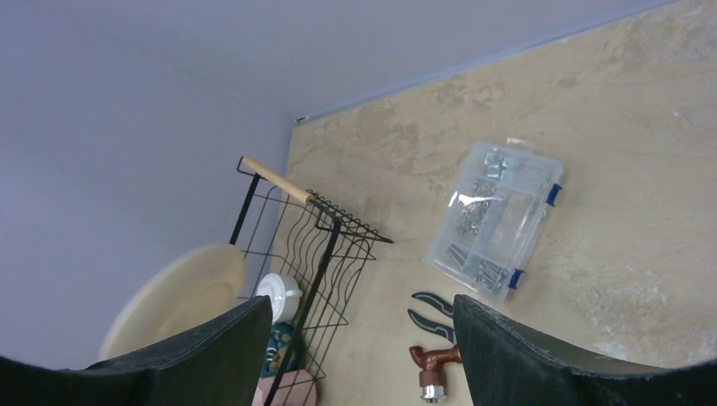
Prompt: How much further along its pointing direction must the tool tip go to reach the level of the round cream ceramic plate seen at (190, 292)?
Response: About 10.1 centimetres.

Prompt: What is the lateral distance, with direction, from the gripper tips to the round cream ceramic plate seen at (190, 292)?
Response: Should be 14.5 centimetres left.

